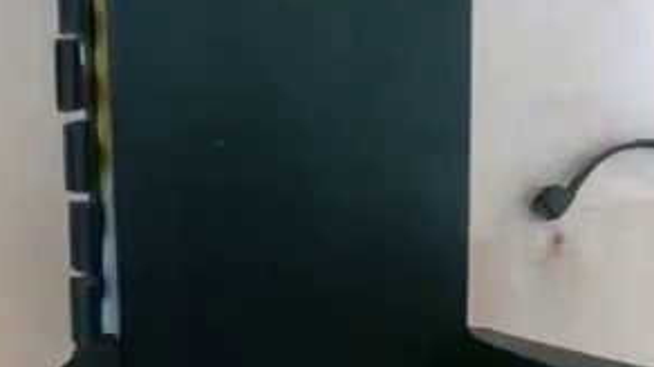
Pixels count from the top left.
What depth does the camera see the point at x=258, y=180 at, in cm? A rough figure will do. 10 cm
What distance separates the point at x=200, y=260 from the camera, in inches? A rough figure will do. 4 in
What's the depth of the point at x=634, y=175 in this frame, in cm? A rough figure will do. 19 cm
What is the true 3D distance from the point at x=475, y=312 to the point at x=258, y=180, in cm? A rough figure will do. 11 cm
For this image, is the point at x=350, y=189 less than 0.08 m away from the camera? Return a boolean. false
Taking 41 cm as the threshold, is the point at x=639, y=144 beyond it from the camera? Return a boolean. false
